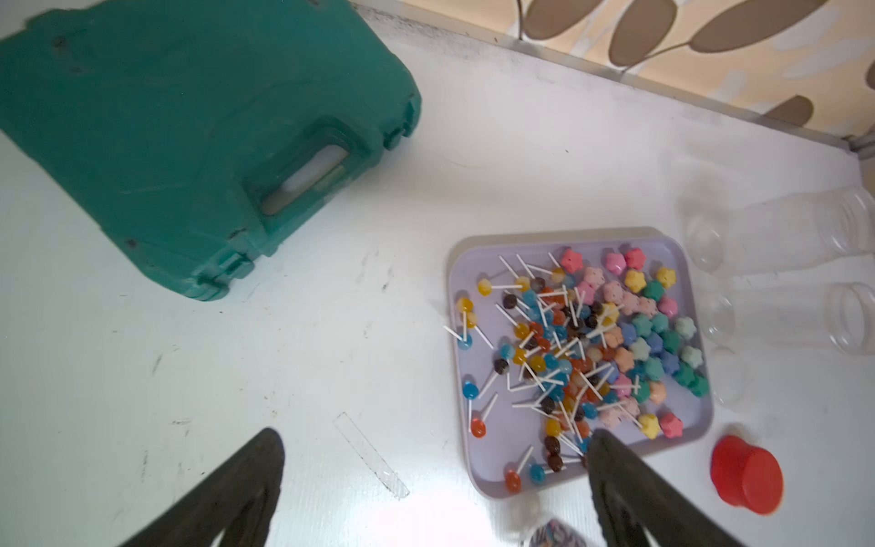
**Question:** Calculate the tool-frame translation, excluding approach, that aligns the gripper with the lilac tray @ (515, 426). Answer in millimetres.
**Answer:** Move 77 mm to the right and 174 mm down.

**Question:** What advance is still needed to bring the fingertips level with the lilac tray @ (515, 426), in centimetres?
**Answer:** Approximately 14.2 cm.

